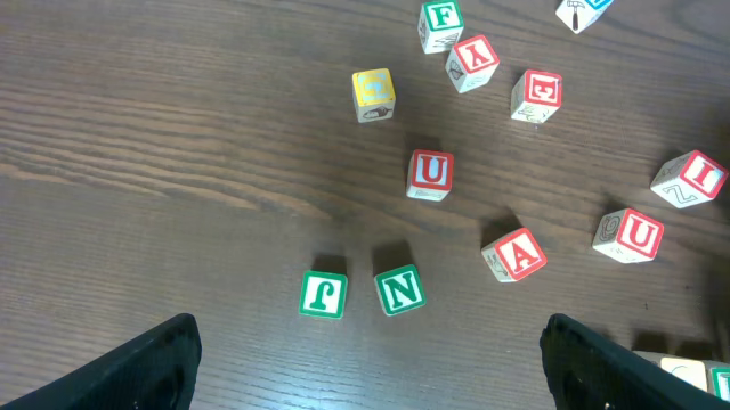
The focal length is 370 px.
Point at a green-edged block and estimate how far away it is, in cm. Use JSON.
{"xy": [399, 286], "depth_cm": 25.7}
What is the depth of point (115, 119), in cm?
31.7
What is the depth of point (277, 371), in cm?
27.1
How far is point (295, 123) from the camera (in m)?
0.319
